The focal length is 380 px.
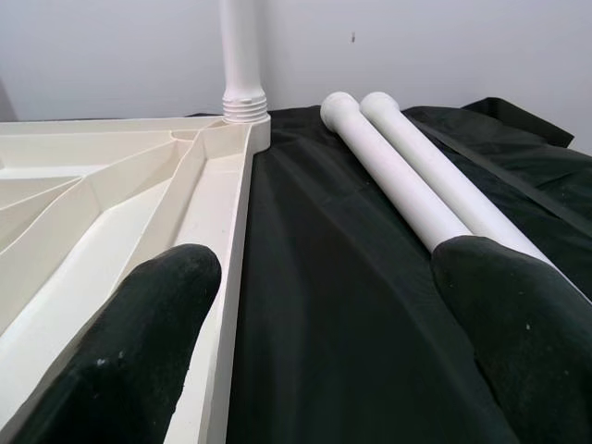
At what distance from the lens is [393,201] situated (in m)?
0.292

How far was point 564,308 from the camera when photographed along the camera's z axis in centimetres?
6.1

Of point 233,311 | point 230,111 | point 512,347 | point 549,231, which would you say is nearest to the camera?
point 512,347

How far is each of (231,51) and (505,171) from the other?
0.980 feet

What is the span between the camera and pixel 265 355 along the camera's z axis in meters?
0.179

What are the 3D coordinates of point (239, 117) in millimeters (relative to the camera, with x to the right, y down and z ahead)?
(-60, -105, 389)

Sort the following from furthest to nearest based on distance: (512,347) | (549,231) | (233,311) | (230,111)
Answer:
(230,111), (549,231), (233,311), (512,347)

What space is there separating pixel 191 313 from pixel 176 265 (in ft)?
0.035

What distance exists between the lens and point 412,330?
18.7cm

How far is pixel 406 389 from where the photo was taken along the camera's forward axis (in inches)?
6.28

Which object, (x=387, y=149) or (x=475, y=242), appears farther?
(x=387, y=149)

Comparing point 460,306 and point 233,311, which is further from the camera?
point 233,311

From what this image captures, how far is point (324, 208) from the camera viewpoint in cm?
28.6

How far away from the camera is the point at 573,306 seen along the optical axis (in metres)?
0.061

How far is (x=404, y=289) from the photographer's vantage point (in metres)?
0.211

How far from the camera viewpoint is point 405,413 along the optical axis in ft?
0.491

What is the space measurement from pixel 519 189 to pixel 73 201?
14.14 inches

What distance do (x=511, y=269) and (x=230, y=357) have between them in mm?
132

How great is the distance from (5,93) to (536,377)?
0.607 m

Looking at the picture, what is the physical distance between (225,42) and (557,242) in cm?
35.0

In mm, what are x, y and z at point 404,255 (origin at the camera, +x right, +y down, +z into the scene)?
(70, 25, 239)

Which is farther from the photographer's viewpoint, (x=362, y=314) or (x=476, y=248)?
(x=362, y=314)

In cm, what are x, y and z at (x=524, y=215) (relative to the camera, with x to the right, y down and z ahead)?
(17.6, -0.2, 28.5)
